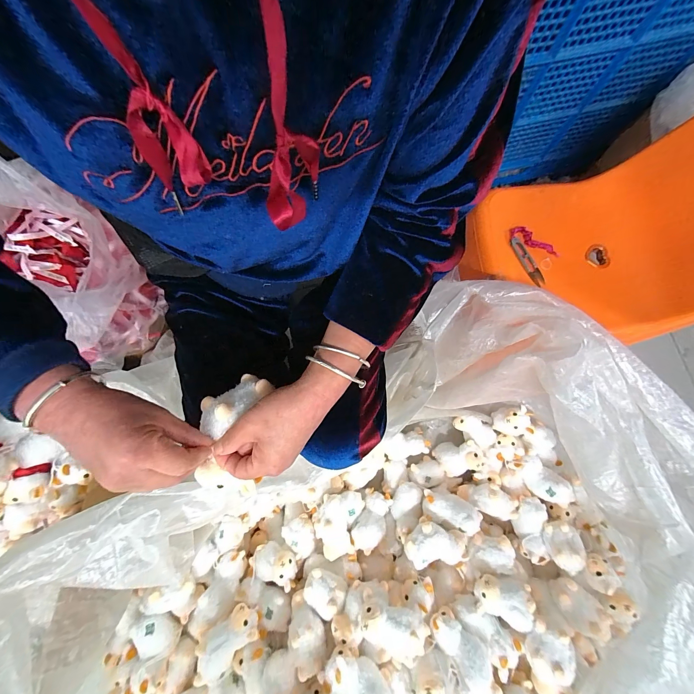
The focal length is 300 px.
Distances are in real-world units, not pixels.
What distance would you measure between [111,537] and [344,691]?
449 millimetres

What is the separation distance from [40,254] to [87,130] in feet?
1.92

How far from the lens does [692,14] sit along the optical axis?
1.839ft

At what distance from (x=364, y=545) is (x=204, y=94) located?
74.7cm

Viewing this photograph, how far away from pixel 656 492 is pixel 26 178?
1.06 m

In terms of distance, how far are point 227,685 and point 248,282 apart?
2.321 ft

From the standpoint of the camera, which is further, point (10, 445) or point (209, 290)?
point (10, 445)

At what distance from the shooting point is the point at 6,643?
381 mm

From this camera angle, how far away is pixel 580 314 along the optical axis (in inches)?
17.26

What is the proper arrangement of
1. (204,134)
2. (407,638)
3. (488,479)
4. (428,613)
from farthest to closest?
(488,479) > (428,613) > (407,638) > (204,134)

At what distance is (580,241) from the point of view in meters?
0.61

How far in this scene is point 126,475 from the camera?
248 mm

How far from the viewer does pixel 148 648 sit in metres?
0.56

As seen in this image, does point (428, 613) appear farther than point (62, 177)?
Yes

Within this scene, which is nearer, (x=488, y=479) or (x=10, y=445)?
(x=10, y=445)

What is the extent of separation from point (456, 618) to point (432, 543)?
0.13 metres

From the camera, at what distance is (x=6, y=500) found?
493 mm

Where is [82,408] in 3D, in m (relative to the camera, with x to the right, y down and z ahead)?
(-0.223, 0.052, 0.249)

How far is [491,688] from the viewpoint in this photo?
488 millimetres

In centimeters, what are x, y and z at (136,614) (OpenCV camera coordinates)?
(-40.8, 51.9, 57.3)

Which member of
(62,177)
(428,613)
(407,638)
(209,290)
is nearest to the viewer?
(62,177)

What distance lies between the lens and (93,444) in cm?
24.1

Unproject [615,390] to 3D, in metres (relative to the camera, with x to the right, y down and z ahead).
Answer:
(0.401, 0.065, 0.442)
